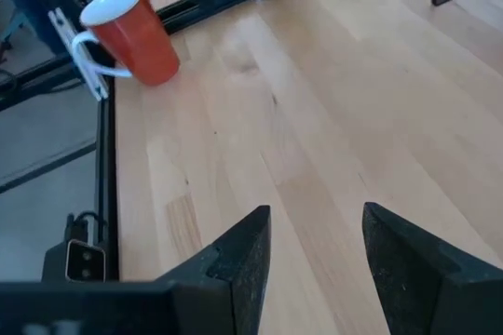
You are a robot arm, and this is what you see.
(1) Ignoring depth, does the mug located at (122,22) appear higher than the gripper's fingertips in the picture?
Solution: yes
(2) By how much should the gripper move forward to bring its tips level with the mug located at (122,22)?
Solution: around 35.5 cm
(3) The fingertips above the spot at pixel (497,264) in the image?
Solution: yes
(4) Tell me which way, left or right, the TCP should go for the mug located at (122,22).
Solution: left
